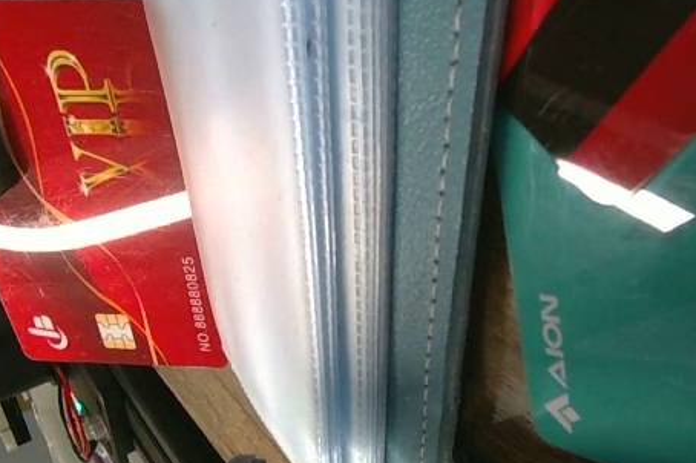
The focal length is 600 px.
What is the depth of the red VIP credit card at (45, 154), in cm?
12.9
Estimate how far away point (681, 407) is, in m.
0.062
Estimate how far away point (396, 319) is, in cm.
8.3
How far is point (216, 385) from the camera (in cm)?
18.1
